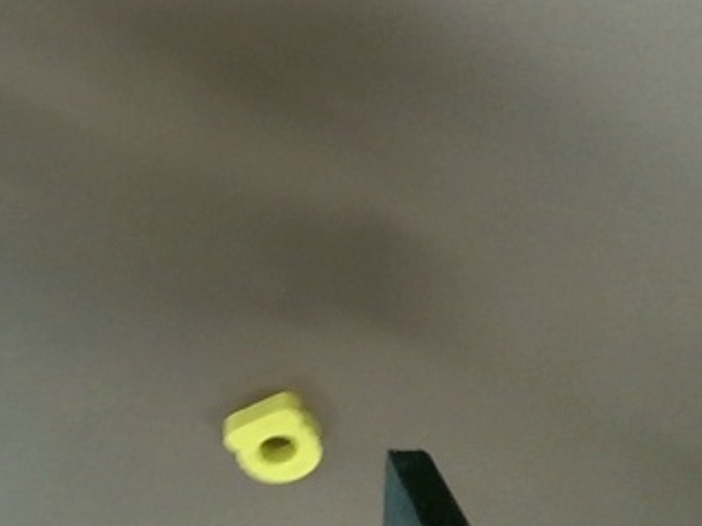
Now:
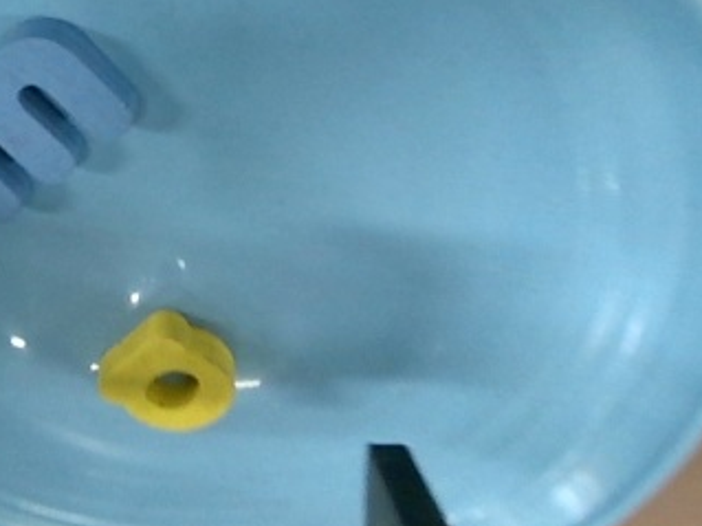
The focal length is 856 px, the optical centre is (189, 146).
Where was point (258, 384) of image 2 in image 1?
out of view
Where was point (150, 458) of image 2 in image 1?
out of view
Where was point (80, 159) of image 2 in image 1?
out of view
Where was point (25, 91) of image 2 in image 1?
out of view
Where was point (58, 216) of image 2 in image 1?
out of view
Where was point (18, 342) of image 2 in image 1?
out of view
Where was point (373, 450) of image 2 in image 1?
on the gripper
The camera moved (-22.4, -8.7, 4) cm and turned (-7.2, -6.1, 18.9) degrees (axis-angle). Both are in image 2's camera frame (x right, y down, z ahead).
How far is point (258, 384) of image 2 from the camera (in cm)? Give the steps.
Match in image 1: out of view, so can't triangulate
Depth by eye: about 17.9 cm
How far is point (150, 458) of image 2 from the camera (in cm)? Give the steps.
Match in image 1: out of view, so can't triangulate
Depth by eye: about 19.1 cm
